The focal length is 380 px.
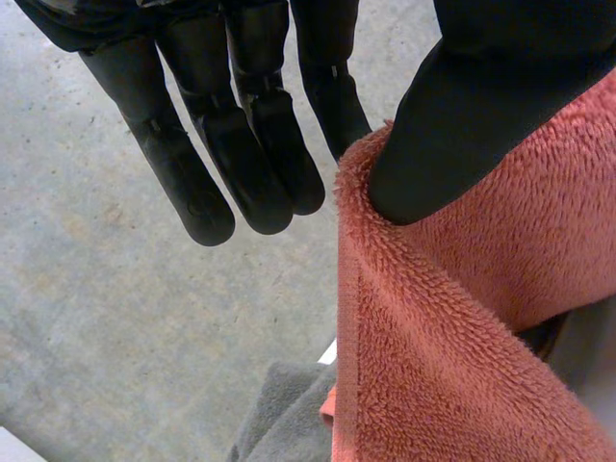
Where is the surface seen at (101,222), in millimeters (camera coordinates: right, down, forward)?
(-329, -18, 596)

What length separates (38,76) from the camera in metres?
0.600

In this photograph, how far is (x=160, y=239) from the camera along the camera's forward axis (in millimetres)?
612

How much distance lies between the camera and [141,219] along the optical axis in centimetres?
60.9

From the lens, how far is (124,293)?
592mm

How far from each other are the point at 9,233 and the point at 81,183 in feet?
0.412

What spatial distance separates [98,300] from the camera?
0.583 m

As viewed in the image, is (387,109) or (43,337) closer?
(43,337)

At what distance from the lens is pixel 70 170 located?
1.950ft

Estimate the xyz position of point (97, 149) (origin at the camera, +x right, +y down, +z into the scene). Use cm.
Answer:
(-34.1, -13.7, 60.7)

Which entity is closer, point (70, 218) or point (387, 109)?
point (70, 218)

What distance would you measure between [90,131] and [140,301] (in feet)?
0.942

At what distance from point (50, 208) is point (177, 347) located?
0.294m

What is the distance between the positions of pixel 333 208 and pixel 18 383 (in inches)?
21.85

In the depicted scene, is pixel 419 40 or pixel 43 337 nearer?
pixel 43 337

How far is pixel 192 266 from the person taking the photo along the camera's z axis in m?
0.618

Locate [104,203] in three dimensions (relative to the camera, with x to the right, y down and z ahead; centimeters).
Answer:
(-32.7, -4.9, 60.0)

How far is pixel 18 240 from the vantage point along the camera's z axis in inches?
22.39

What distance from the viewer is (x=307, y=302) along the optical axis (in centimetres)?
65.1

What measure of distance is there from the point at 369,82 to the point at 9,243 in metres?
0.665

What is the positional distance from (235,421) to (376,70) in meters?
0.679
